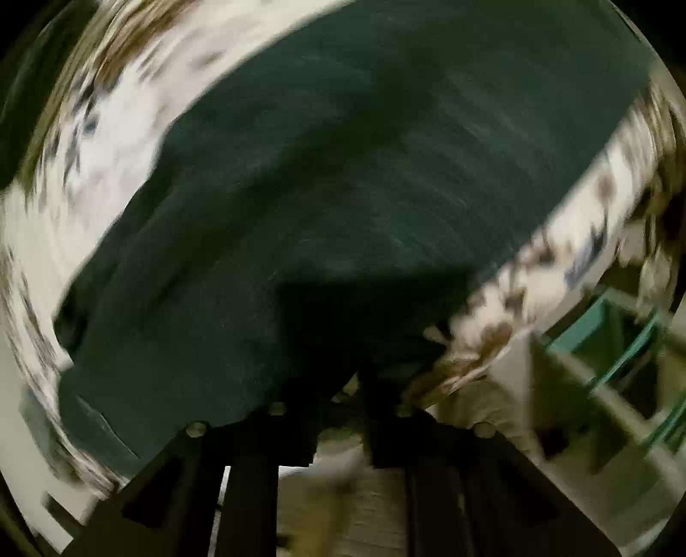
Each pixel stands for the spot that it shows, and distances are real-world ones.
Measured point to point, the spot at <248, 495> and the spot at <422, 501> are 1.5 in apart.
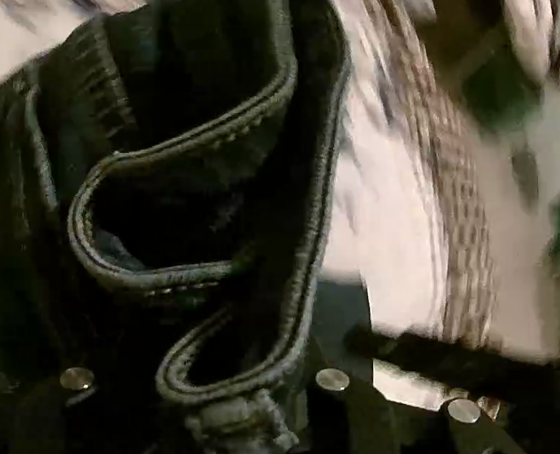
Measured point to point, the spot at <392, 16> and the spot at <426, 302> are 15.5 in apart.
